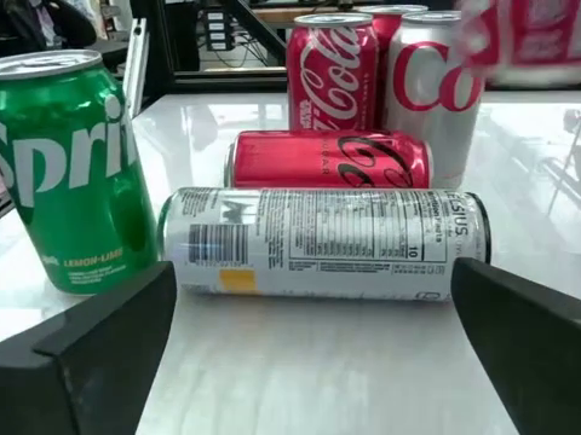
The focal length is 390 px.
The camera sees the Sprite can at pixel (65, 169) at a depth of 17.3 cm.
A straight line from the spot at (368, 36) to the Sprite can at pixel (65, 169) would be 20.1 cm long.
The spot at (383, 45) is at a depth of 29.1 cm.
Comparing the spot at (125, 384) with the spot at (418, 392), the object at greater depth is the spot at (418, 392).
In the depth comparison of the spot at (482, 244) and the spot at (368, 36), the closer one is the spot at (482, 244).
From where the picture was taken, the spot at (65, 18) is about 216.3 cm away.
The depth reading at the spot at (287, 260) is 18.6 cm.
